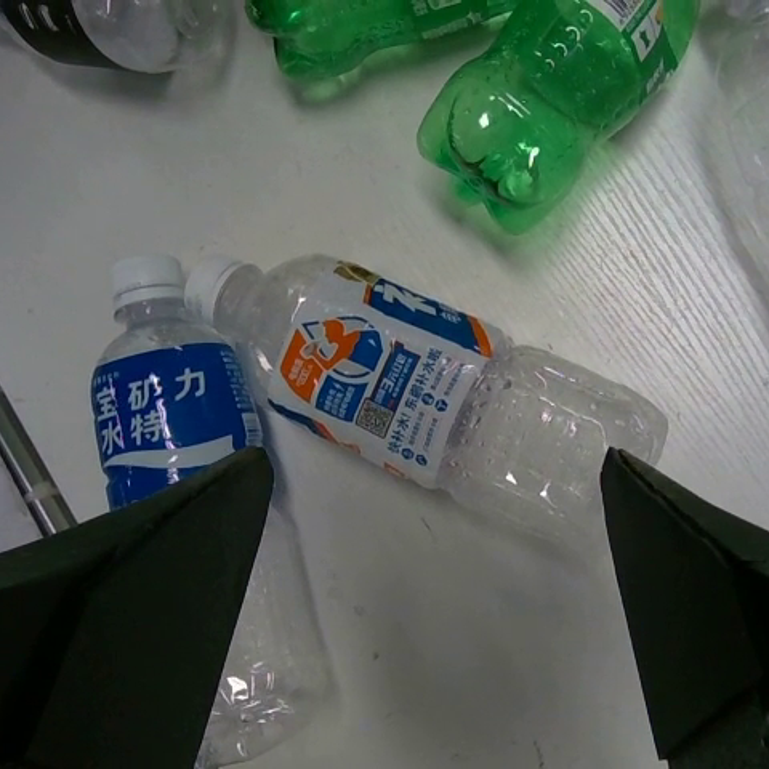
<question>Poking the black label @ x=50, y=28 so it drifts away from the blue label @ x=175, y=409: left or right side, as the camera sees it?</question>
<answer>Right.</answer>
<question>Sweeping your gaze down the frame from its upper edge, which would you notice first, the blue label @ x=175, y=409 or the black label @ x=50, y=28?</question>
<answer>The black label.</answer>
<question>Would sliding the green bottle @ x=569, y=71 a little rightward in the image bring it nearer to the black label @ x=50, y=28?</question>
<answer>No.</answer>
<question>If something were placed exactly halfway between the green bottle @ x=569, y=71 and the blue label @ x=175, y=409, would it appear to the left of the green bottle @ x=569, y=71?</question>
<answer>Yes.</answer>
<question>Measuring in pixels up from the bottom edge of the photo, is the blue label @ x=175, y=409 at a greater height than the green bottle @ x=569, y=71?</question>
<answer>No.</answer>
